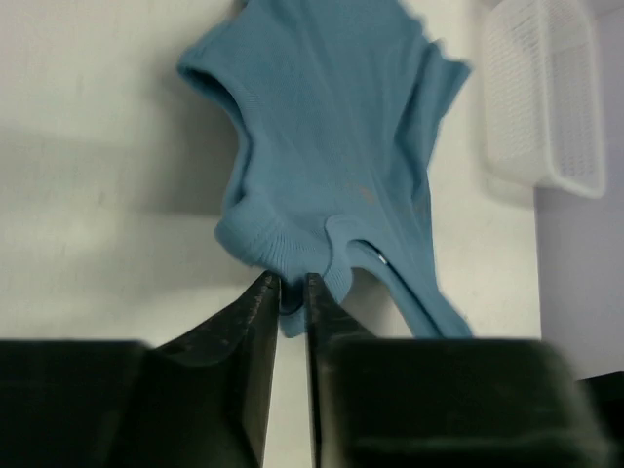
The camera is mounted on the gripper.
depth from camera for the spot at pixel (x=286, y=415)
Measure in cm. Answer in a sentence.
The spot at pixel (x=286, y=415) has a depth from the camera of 35.8 centimetres.
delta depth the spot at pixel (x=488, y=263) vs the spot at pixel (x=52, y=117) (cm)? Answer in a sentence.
Along the viewing axis, the spot at pixel (x=488, y=263) lies beyond the spot at pixel (x=52, y=117) by 35.3 centimetres.
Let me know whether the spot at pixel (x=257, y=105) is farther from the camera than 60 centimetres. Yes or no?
No
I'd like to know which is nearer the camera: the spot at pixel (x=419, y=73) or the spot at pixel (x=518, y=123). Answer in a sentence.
Looking at the spot at pixel (x=419, y=73) and the spot at pixel (x=518, y=123), the camera sits closer to the spot at pixel (x=419, y=73).
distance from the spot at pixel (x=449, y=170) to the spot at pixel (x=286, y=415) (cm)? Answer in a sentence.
The actual distance between the spot at pixel (x=449, y=170) and the spot at pixel (x=286, y=415) is close to 41.6 centimetres.
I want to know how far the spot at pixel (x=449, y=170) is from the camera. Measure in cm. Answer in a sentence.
The spot at pixel (x=449, y=170) has a depth from the camera of 57.2 centimetres.
